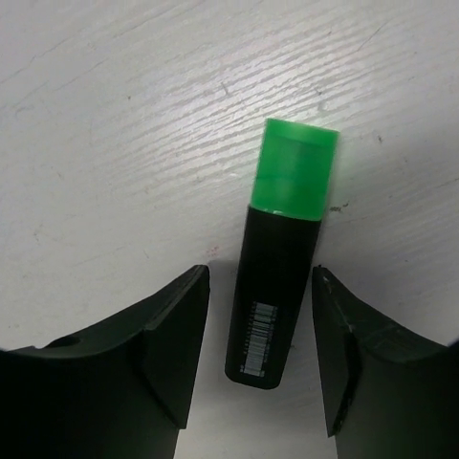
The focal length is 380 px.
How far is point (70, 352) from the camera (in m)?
0.064
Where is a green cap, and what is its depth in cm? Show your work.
Pixel: (296, 152)
Edges: (285, 215), (303, 124)
Apparent size = √((303 − 285)² + (215 − 124)²) = 93 px
Real size ≈ 3.2 cm
Distance from the camera = focal length × real size / apparent size = 380 × 3.2 / 93 = 13.1 cm
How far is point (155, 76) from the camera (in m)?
0.142
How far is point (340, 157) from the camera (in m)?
0.141
